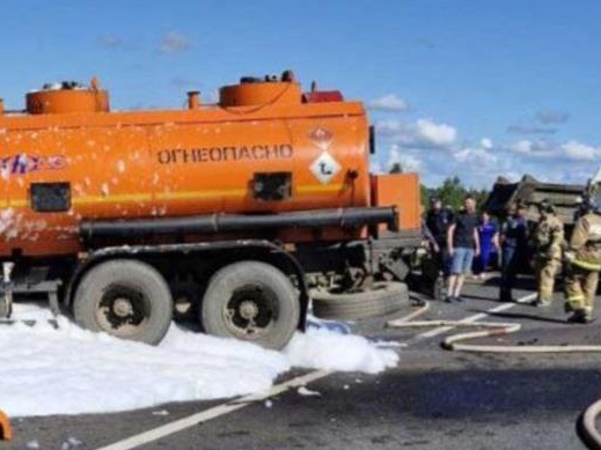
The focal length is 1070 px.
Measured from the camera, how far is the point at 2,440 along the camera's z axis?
21.1ft

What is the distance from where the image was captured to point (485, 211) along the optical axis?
2676 cm

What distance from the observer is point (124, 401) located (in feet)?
25.2

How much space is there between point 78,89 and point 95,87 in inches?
8.1

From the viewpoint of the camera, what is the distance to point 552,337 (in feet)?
43.7

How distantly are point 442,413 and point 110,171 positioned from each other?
4.66 metres

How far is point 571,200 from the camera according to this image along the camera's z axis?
24.9m

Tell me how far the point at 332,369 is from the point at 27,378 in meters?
3.09

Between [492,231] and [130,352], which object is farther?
[492,231]

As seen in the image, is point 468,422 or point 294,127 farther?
point 294,127

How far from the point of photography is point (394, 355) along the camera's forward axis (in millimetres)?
10828

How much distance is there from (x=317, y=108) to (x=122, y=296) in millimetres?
2863

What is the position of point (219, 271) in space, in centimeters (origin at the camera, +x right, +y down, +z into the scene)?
(-86, 49, 1124)

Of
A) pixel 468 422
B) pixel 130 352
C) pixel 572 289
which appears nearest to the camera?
pixel 468 422

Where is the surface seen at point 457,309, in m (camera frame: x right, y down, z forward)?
(2.43, 1.32, 16.92)

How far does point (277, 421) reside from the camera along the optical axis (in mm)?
7366

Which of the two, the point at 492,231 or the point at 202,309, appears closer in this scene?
the point at 202,309

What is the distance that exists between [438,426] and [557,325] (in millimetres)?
7784

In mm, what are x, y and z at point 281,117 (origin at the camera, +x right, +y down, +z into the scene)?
(-201, -1131, 11324)

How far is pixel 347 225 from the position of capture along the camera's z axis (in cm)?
1130

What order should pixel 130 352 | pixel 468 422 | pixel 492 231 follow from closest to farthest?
pixel 468 422 < pixel 130 352 < pixel 492 231

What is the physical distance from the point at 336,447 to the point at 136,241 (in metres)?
5.11

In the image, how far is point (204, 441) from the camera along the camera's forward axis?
21.7 ft
